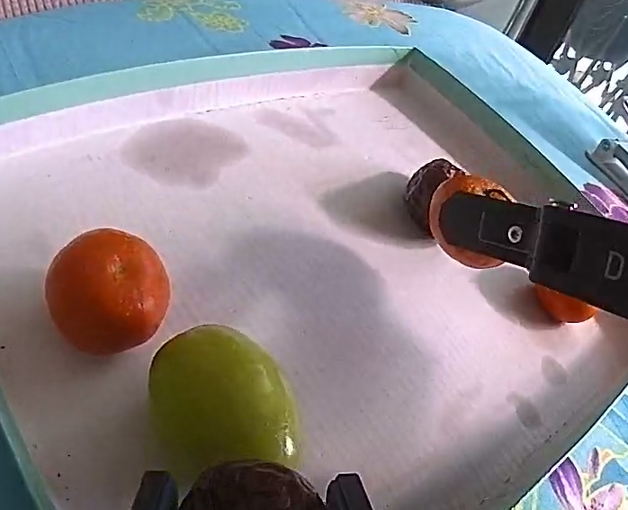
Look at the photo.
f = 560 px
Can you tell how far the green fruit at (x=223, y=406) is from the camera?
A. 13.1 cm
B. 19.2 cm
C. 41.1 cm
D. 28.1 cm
A. 13.1 cm
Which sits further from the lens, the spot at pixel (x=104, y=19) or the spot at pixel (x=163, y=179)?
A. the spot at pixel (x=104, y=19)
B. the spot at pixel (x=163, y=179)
A. the spot at pixel (x=104, y=19)
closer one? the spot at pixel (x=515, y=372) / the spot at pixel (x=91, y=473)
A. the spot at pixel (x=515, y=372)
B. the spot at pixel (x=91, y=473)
B. the spot at pixel (x=91, y=473)
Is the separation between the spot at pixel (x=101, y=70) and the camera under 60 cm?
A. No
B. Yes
B. Yes
